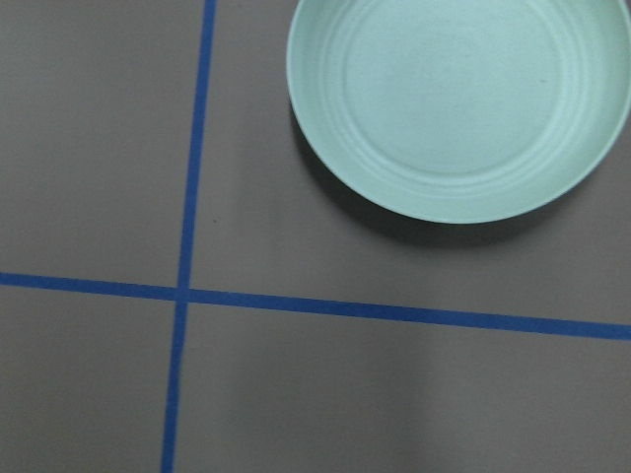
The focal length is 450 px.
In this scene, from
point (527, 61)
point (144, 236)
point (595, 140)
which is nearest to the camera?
point (595, 140)

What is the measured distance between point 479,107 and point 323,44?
0.121m

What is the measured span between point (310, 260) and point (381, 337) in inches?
2.94

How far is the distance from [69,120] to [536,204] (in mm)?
360

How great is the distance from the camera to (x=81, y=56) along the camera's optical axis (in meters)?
0.376

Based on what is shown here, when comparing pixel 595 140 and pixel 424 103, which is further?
pixel 424 103

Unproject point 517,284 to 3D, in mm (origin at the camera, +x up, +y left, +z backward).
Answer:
(-34, -139, -313)

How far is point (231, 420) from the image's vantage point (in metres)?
0.331

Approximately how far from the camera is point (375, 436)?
0.316 meters

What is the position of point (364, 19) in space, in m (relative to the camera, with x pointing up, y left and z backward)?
(0.160, -0.036, -0.337)

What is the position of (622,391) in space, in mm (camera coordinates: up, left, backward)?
(-103, -202, -297)

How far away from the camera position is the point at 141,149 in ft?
1.183

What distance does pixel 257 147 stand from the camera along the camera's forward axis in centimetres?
34.7

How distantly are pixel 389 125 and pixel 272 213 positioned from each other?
0.352 ft

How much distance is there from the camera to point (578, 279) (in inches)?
12.11

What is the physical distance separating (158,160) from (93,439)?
0.220 m

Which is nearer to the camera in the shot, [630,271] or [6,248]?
[630,271]

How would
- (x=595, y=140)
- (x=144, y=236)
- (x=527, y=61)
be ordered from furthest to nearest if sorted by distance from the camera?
1. (x=144, y=236)
2. (x=527, y=61)
3. (x=595, y=140)

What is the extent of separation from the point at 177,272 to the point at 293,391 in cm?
12.4

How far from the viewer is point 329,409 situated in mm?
322

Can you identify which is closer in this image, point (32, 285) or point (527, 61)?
point (527, 61)

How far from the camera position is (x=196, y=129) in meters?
0.356

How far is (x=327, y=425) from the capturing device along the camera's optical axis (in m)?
0.322
